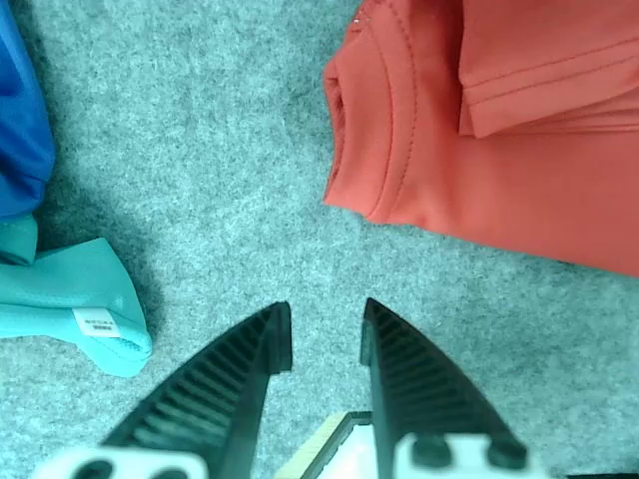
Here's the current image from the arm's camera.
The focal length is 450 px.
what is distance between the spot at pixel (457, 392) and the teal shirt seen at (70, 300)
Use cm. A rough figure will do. 13
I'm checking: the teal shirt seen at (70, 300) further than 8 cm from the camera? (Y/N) Y
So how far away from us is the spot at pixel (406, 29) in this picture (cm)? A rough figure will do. 14
